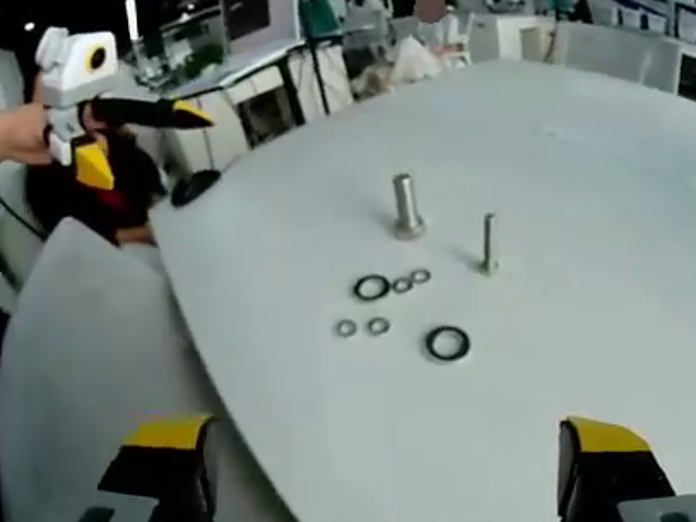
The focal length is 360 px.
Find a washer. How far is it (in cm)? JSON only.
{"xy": [435, 334], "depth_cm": 27.5}
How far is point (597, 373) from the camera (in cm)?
21.6
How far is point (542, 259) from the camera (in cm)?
31.3
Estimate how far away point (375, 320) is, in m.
0.30
